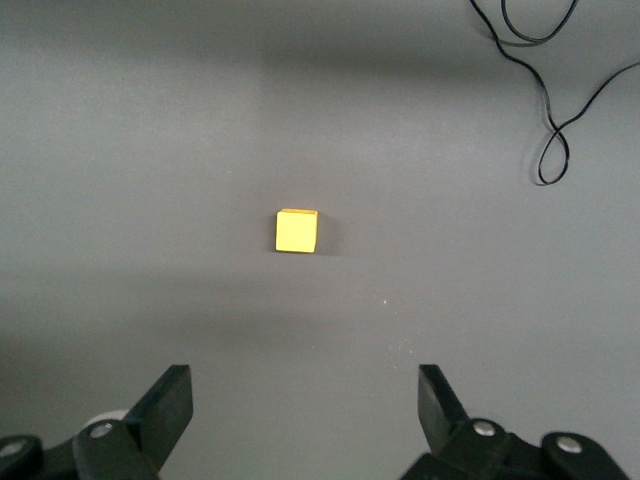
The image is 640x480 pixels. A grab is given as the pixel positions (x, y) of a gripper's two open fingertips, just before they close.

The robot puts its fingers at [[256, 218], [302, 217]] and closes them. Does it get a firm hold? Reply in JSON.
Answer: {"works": false, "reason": "finger_hits_object"}

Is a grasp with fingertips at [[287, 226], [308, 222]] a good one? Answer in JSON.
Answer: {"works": false, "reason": "too_narrow"}

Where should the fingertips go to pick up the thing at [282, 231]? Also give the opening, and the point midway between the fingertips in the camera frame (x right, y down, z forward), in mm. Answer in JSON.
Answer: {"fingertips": [[272, 227], [324, 229]], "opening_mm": 70, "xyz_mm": [-33, -17, 526]}

